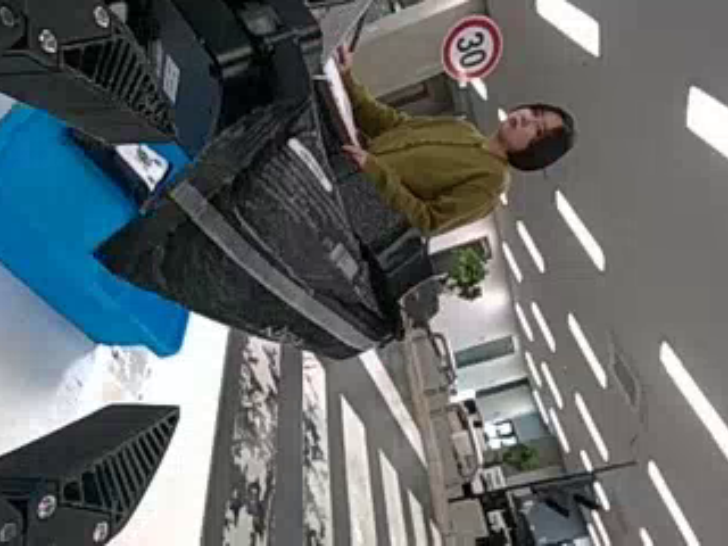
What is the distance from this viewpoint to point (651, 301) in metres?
4.548

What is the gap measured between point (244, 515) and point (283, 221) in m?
2.139

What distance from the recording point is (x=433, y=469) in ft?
21.857

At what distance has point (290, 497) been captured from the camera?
248.9 centimetres

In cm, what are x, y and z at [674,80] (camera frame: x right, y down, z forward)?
(203.1, -126.1, 323.7)

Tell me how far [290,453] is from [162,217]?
104.82 inches

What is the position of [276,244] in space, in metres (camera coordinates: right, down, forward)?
(-0.041, -0.013, 0.230)

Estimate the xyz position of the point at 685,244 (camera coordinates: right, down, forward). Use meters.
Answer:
(2.364, -0.210, 3.647)

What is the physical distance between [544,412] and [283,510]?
24.536ft

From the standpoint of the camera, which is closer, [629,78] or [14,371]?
[14,371]

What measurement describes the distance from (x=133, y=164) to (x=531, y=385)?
9.240 metres

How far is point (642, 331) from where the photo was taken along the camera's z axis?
4953mm

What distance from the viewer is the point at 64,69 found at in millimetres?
158

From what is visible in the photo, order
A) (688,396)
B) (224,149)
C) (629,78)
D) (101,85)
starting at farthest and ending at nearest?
(688,396) → (629,78) → (224,149) → (101,85)

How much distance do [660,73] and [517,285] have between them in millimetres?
5452

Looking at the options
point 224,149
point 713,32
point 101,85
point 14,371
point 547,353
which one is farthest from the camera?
point 547,353

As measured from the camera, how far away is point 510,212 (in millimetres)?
8375

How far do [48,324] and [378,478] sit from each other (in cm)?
416.7

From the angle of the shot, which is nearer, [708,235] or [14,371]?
[14,371]

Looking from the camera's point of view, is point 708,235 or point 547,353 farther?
point 547,353

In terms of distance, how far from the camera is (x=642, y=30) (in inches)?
138.18

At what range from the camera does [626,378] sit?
570.1cm

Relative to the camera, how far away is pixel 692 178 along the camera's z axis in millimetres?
3330
